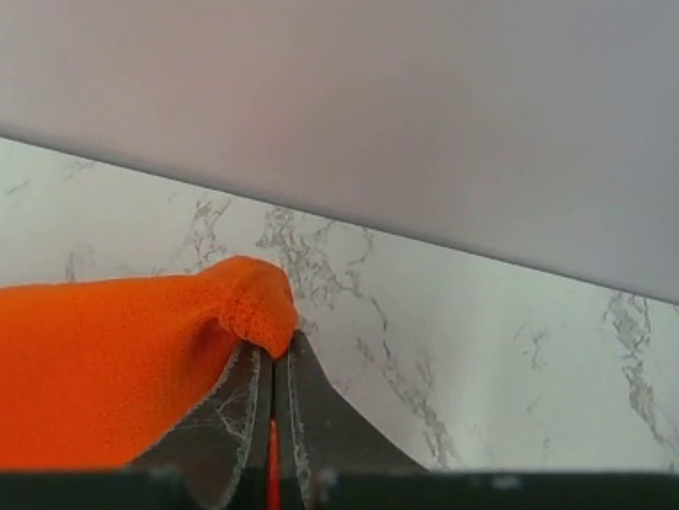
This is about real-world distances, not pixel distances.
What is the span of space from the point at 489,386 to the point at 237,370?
0.734ft

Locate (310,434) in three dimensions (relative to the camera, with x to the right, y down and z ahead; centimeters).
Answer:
(-0.4, 2.3, 9.0)

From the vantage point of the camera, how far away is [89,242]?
34.0 cm

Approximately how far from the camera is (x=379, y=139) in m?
0.28

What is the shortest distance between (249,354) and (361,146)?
0.17 meters

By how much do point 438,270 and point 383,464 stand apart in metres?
0.26

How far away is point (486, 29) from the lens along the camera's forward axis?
20.8cm

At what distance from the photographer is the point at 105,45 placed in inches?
10.44

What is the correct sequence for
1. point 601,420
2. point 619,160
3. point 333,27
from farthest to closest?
point 601,420
point 619,160
point 333,27

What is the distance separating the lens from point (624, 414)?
0.32m

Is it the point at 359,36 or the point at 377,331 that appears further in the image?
the point at 377,331

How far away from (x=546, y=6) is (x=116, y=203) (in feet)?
0.77

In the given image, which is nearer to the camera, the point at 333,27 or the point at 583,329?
the point at 333,27

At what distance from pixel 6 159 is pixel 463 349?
0.833 feet

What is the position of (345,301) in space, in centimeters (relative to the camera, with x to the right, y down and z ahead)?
(0.2, 2.2, 33.3)

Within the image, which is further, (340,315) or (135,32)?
(340,315)

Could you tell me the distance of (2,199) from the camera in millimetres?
347

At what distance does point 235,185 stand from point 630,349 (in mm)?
202

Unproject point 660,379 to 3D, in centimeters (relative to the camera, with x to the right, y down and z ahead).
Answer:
(14.4, 5.6, 32.4)

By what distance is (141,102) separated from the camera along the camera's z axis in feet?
0.97

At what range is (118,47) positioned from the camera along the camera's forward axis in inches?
10.39

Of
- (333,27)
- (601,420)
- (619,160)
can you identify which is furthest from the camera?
(601,420)

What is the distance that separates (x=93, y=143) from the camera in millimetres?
346
